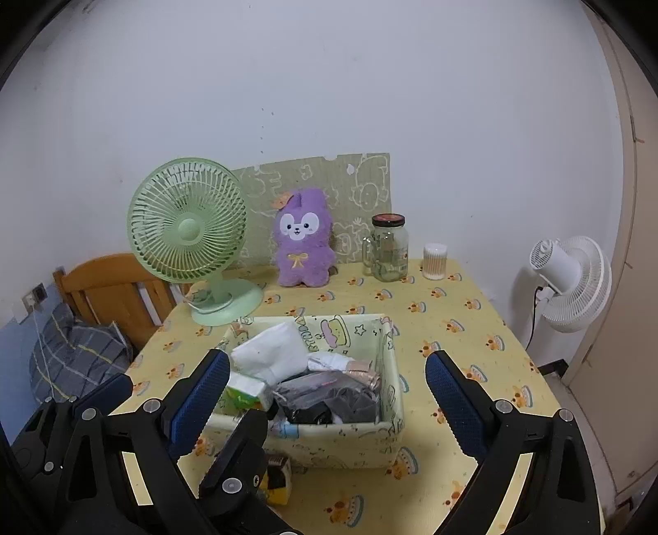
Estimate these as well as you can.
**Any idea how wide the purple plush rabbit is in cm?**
Best guess: 11.9 cm.

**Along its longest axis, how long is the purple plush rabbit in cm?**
Around 22.7 cm, longest side.

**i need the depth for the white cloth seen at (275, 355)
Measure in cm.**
Looks like 28.9 cm.

